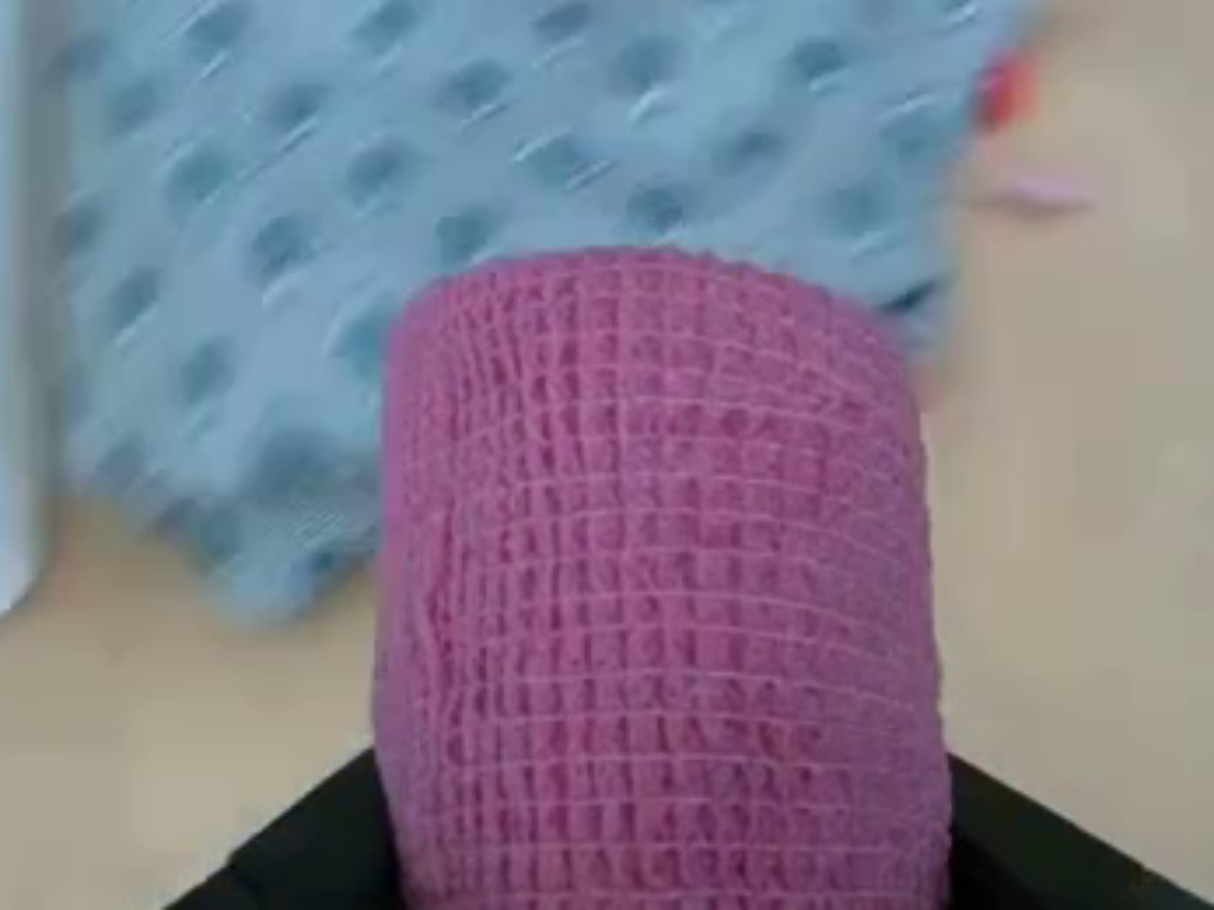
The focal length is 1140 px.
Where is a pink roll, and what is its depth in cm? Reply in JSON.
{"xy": [666, 764], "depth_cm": 7.6}
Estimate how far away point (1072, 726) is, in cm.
24.2
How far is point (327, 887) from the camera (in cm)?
7.1
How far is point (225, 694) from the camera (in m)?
0.29
